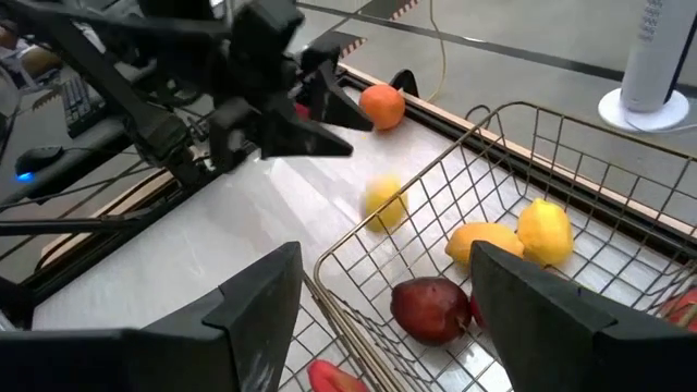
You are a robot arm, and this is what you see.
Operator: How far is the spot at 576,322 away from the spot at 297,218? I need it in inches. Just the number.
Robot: 20.3
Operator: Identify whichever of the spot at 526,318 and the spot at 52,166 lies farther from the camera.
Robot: spot at 52,166
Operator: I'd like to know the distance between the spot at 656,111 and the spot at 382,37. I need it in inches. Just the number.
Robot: 82.1
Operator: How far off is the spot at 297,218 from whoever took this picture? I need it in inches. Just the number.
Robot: 22.1
